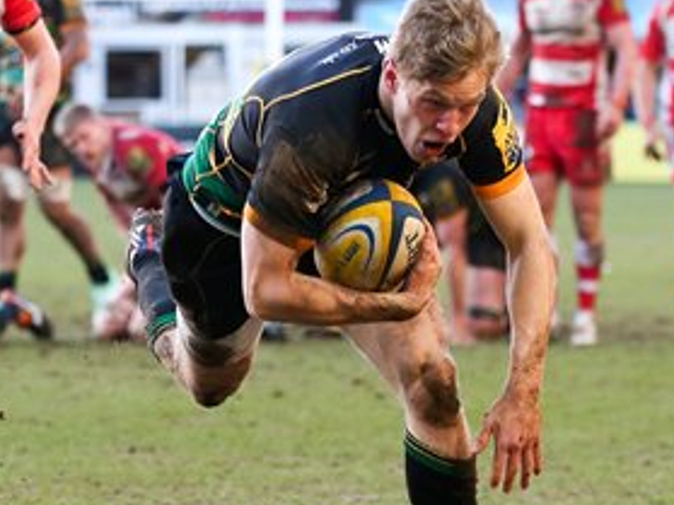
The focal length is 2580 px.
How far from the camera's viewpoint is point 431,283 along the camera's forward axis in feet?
21.7

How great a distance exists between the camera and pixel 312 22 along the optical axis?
5639 centimetres

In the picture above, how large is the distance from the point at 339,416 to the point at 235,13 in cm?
4422

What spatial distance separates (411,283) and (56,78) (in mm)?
3297

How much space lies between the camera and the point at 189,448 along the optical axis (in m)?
11.2

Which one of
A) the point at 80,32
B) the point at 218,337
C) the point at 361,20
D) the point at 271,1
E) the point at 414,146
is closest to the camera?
the point at 414,146

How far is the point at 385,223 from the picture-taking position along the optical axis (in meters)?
6.47

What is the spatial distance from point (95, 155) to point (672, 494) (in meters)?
5.43

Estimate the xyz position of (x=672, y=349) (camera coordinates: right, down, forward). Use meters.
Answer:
(2.03, 0.59, 15.71)

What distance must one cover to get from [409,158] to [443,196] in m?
9.26

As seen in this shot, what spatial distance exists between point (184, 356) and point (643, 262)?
1556 centimetres

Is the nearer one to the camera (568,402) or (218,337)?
(218,337)

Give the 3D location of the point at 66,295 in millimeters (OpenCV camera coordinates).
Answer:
(-2058, 331, 19598)

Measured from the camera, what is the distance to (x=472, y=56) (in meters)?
6.05

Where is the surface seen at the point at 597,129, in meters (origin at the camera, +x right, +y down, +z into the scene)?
(1.62, -0.76, 16.12)

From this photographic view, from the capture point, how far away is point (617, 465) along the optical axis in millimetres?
10752

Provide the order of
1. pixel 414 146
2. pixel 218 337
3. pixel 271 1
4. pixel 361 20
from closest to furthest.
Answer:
pixel 414 146 → pixel 218 337 → pixel 271 1 → pixel 361 20

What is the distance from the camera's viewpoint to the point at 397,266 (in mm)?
6540

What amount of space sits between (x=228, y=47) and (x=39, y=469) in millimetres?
45284

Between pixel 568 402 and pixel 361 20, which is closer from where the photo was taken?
pixel 568 402

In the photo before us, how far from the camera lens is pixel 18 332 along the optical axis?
658 inches

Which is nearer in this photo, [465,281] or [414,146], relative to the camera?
[414,146]

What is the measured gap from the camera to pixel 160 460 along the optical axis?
10832 mm
